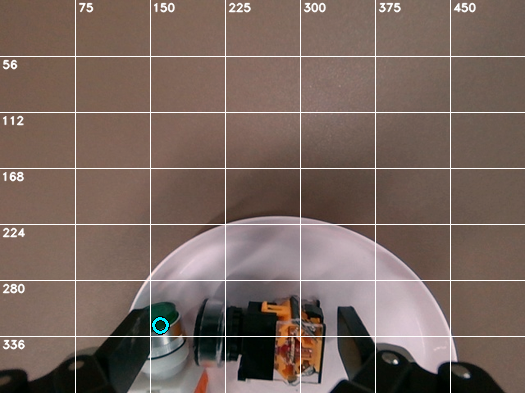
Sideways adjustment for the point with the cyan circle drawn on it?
Left by 4.5 cm.
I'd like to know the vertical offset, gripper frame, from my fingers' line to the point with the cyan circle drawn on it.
Down by 1.0 cm.
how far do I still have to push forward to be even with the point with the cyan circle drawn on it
0.5 cm.
